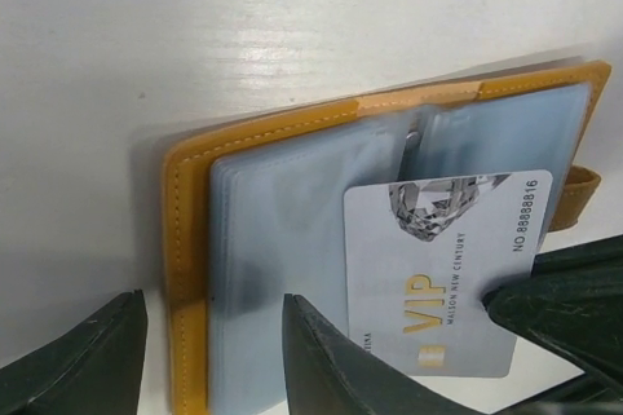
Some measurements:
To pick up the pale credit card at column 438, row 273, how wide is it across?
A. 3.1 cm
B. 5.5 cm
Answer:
B. 5.5 cm
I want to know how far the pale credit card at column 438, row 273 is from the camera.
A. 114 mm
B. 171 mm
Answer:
B. 171 mm
